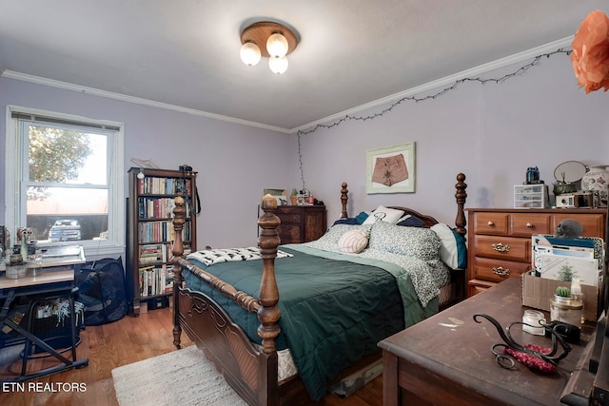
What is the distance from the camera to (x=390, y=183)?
3.53 metres

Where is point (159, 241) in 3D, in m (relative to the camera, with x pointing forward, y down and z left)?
(3.46, 0.45, 1.73)

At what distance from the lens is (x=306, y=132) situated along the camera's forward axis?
473cm

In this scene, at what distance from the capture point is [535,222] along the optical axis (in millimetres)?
1954

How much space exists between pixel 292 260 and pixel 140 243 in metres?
1.94

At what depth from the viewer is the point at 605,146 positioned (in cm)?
213

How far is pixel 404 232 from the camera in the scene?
2.66m

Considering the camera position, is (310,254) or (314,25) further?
(310,254)

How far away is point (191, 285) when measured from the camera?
2281 millimetres

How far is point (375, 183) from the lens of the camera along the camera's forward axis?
3697 millimetres

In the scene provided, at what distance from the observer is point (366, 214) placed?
3566 millimetres

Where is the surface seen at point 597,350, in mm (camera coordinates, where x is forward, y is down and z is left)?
(525, 267, -529)

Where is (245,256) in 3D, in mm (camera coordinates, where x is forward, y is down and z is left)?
(2418, 444, 496)

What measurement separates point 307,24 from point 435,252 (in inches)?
82.4

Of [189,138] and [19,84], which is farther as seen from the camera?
[189,138]

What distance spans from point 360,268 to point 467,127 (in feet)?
6.10

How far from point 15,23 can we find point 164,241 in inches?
90.3

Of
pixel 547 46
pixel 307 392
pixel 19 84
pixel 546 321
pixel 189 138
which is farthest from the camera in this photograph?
pixel 189 138

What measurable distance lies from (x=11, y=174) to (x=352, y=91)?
12.0 feet

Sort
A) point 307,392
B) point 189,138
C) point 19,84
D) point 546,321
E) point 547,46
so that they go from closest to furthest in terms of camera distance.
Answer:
point 546,321
point 307,392
point 547,46
point 19,84
point 189,138

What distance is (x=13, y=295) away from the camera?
2.01 m

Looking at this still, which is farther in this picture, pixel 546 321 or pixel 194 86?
pixel 194 86

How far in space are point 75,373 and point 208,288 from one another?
118cm
